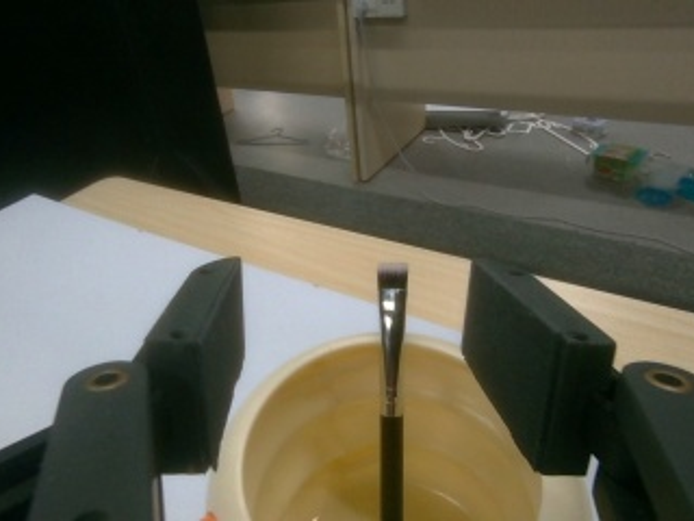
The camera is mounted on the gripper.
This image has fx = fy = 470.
Input: Does the cream holder at (309, 456) fall at a range of less than 0.084 meters from the camera?
Output: no
Input: How far back from the lens is the surface at (658, 192)? Answer in a sentence.
Output: The distance from the camera to the surface at (658, 192) is 1.72 meters.
Input: i need the depth for the surface at (250, 129)
Tell me briefly.
Output: The surface at (250, 129) is at a depth of 2.51 meters.
Input: Is the brush at (391, 359) set back farther from the camera than the surface at (428, 205)?
Output: no
Input: How much further from the camera does the surface at (454, 192) appear to be than the surface at (638, 426)? Answer in a sentence.
Output: Along the optical axis, the surface at (454, 192) is offset behind the surface at (638, 426) by 1.76 meters.
Input: Which is closer to the camera if you compare the surface at (213, 55) and the surface at (679, 285)? Answer in a sentence.
Output: The surface at (213, 55) and the surface at (679, 285) differ in depth, and the closer of them is the surface at (679, 285).
Input: Between the cream holder at (309, 456) and the brush at (391, 359), what's the distance? Answer in a sentence.
Output: A straight line from the cream holder at (309, 456) to the brush at (391, 359) would be 0.07 meters long.
Input: distance between the surface at (250, 129) and the surface at (638, 426)? Answer in a sentence.
Output: The surface at (250, 129) and the surface at (638, 426) sit about 2.61 meters from each other.
